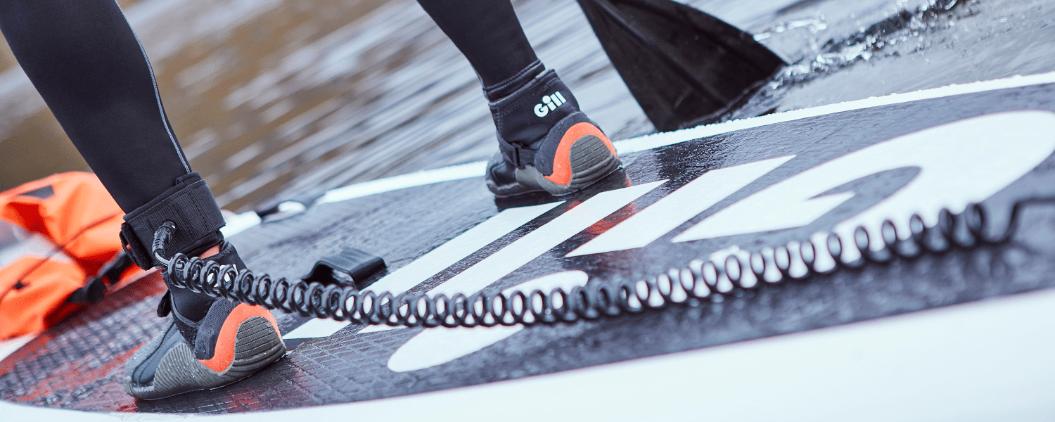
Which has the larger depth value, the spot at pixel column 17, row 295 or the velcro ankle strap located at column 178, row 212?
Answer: the spot at pixel column 17, row 295
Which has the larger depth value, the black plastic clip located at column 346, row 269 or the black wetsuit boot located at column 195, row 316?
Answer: the black plastic clip
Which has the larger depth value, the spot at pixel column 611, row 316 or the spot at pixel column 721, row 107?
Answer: the spot at pixel column 721, row 107
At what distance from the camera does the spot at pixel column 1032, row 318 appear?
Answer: 61.1 centimeters
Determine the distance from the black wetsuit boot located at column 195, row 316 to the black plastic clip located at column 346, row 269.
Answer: 22.0 centimeters
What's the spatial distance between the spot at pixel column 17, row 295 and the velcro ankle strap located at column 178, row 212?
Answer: 86.2 centimeters
